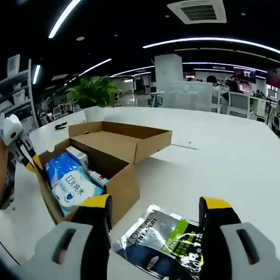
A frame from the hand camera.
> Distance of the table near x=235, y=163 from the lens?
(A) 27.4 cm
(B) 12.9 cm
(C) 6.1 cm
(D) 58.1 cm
A
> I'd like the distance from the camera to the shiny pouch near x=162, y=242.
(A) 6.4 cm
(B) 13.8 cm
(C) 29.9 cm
B
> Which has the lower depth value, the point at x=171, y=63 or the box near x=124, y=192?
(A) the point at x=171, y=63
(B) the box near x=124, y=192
B
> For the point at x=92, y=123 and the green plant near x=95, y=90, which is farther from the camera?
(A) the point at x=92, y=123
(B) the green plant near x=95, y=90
B
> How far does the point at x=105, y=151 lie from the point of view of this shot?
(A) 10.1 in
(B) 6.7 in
A
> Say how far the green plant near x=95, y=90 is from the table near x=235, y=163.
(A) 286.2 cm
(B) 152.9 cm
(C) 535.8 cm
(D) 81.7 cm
D
